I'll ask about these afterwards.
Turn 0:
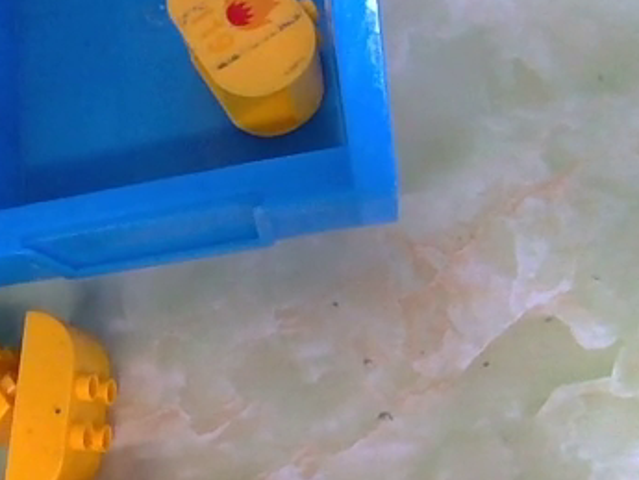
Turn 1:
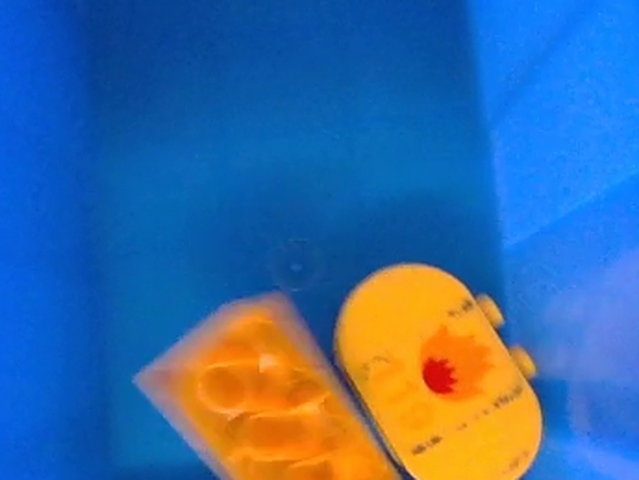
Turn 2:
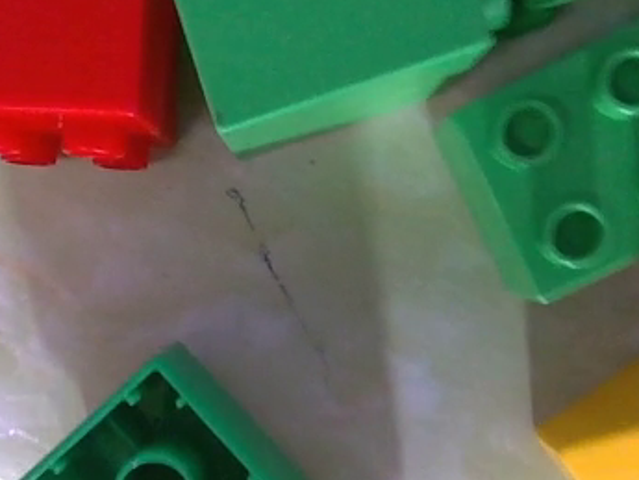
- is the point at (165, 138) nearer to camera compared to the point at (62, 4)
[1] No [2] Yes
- 1
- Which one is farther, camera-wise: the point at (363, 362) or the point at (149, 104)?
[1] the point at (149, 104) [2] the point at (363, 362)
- 2
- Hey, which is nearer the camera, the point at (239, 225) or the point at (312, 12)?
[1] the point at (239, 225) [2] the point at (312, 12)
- 2
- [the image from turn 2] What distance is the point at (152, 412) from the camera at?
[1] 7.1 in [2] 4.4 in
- 2
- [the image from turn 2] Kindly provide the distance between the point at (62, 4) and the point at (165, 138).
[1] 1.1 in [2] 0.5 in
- 1
